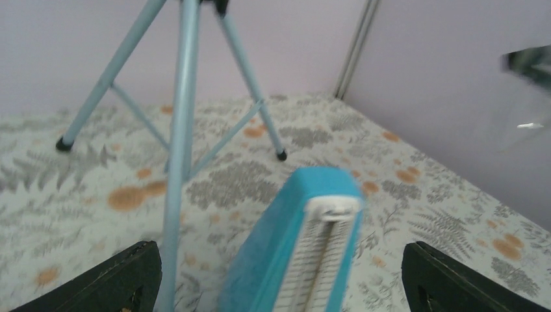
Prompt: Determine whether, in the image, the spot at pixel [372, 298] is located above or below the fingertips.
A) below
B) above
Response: A) below

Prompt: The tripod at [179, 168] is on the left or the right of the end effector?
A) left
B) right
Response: A) left

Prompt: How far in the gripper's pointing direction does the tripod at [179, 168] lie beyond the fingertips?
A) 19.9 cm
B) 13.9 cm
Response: B) 13.9 cm

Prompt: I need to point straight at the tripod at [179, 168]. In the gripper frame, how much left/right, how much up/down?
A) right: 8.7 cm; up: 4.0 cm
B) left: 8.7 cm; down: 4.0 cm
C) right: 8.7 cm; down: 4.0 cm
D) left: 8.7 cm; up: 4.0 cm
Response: B) left: 8.7 cm; down: 4.0 cm

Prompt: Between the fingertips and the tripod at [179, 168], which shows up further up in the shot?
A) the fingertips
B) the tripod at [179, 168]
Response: B) the tripod at [179, 168]

